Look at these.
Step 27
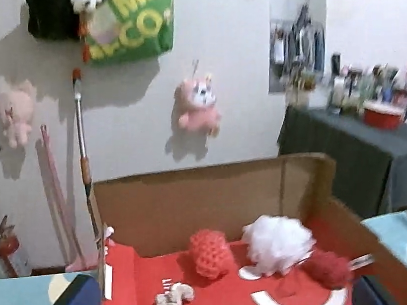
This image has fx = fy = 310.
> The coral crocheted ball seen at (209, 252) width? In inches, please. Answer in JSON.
{"answer_in": 2.1}
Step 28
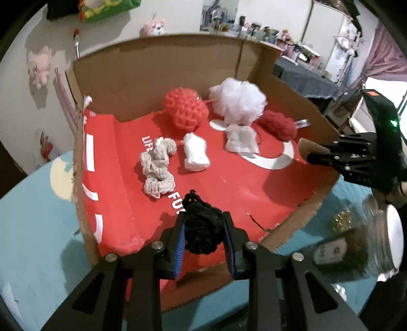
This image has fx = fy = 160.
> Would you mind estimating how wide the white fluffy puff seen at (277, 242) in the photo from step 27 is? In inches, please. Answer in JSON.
{"answer_in": 3.5}
